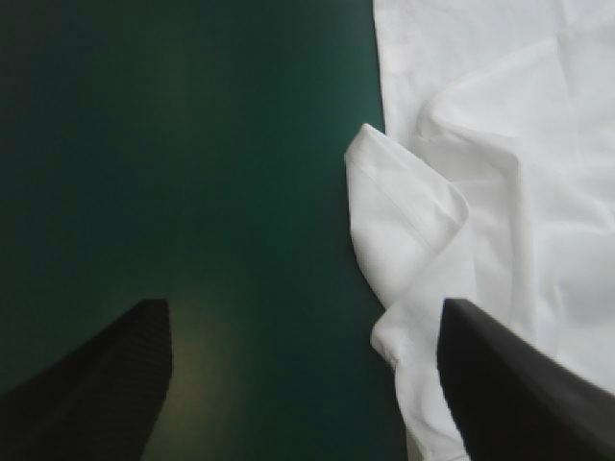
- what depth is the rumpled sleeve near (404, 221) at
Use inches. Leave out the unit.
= 11.5
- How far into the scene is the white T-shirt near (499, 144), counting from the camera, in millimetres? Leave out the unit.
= 294
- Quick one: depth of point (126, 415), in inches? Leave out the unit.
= 3.7
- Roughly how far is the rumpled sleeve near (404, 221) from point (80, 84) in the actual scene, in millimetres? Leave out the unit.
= 253
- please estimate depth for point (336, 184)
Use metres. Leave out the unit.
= 0.307
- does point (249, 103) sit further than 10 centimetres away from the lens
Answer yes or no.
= Yes.
